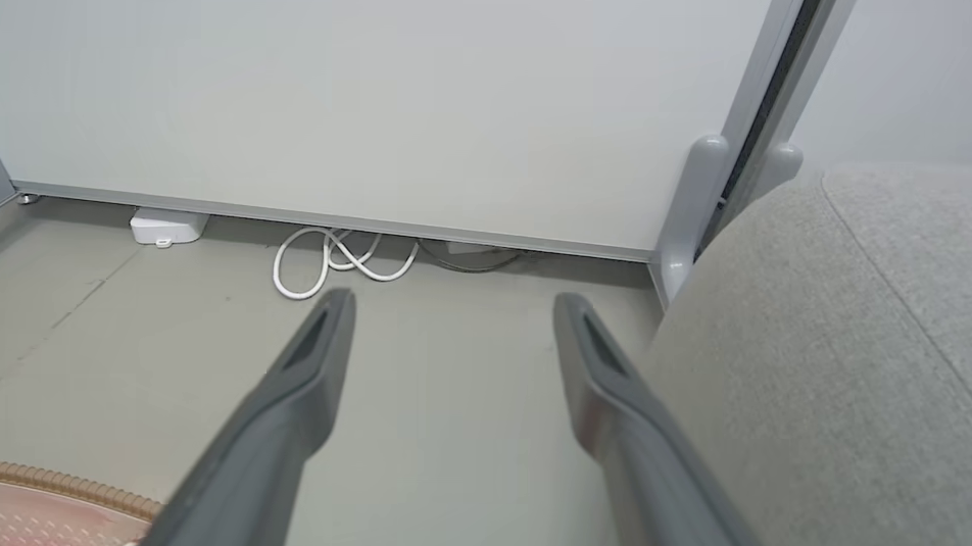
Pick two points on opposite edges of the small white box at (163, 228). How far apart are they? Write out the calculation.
Real size ≈ 9.7 cm
Edge pixels: (131, 225), (201, 232)
Apparent size = √((201 - 131)² + (232 - 225)²) = 70 px
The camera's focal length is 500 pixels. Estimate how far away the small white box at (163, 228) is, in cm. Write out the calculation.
Distance = focal length · real size / apparent size = 500 · 9.7 / 70 = 69.3 cm
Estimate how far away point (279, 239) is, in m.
0.755
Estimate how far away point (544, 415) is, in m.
0.540
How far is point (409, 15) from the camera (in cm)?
50.0
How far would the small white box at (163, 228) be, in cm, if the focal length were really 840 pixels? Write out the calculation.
Distance = focal length · real size / apparent size = 840 · 9.7 / 70 = 116.4 cm
